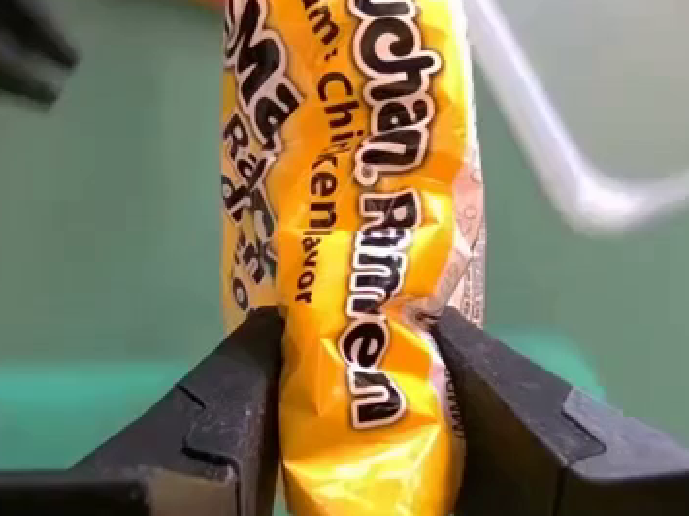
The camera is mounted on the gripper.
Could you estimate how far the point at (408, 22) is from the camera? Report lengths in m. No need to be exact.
0.10 metres
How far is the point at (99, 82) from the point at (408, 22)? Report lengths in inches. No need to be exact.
11 inches
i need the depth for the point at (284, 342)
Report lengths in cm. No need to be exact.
9 centimetres
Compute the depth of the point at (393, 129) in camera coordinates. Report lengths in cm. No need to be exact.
10 centimetres
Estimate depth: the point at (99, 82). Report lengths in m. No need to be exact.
0.32 metres
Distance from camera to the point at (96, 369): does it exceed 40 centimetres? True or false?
False
